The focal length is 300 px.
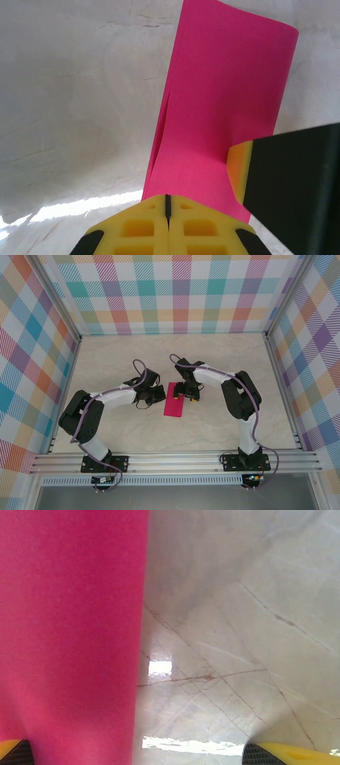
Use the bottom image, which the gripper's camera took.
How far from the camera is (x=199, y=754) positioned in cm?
9.5

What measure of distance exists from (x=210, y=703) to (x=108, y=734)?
3.1 cm

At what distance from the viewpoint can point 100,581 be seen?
65mm

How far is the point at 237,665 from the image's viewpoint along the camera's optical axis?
0.078 m

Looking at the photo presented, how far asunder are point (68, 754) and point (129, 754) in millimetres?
20

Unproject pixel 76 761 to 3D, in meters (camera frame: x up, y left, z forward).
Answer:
(-0.038, 0.028, 0.088)

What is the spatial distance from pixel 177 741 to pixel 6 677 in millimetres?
55

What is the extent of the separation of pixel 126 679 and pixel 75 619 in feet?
0.070

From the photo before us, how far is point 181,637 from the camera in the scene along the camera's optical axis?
0.076 m

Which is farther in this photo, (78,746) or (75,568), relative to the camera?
(78,746)

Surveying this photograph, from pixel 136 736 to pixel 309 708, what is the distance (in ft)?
0.166

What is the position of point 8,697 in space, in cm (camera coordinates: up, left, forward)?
(-1.8, 4.9, 8.5)

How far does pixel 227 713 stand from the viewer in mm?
86

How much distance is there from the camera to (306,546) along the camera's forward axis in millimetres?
64

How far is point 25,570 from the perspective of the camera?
0.066 metres

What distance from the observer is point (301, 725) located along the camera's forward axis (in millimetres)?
85

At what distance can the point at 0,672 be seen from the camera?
8.1 cm

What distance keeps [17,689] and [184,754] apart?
55 millimetres

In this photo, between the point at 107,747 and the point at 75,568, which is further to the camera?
the point at 107,747

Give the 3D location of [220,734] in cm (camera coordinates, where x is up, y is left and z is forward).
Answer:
(-2.9, -1.5, 9.0)

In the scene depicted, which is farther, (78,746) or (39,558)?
(78,746)
